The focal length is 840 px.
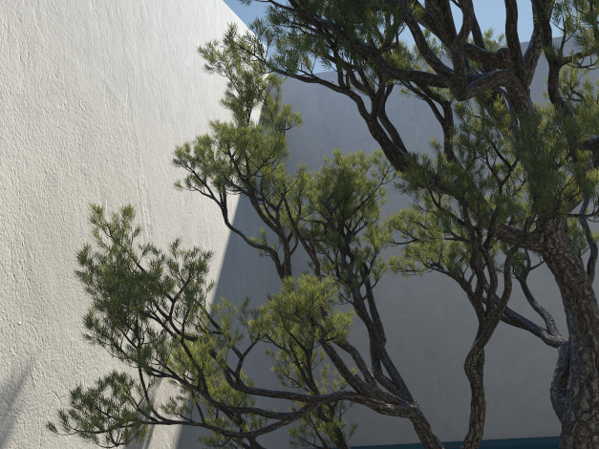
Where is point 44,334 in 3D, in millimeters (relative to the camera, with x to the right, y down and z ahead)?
(-811, 349, 2650)

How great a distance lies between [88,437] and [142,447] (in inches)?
45.9

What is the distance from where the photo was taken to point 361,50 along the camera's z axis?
254cm

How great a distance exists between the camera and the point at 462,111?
2.76m

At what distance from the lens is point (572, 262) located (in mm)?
3138

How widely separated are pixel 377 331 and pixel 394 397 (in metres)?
0.40

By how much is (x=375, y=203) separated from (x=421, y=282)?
7.74 feet

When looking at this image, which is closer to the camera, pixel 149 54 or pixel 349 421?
pixel 149 54

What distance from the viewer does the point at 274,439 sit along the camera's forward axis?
537 centimetres

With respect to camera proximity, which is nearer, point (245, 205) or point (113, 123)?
point (113, 123)

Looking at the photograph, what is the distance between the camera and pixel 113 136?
3.40 metres

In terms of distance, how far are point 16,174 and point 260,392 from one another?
1.03 meters

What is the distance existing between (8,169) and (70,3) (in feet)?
2.84

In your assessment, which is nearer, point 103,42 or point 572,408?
point 572,408

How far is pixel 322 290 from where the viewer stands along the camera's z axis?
8.58 ft

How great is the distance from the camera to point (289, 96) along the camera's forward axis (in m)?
6.35

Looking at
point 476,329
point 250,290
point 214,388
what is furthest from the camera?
point 476,329

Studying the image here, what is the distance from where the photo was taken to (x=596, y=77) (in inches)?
233

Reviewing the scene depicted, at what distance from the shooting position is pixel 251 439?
332cm

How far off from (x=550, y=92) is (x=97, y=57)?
67.0 inches

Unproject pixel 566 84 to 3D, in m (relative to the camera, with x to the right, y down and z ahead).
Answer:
(1.08, -0.56, 3.52)

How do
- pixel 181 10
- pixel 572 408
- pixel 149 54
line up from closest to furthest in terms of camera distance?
pixel 572 408
pixel 149 54
pixel 181 10

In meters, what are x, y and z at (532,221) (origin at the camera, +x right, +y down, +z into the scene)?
(0.66, -0.01, 2.42)
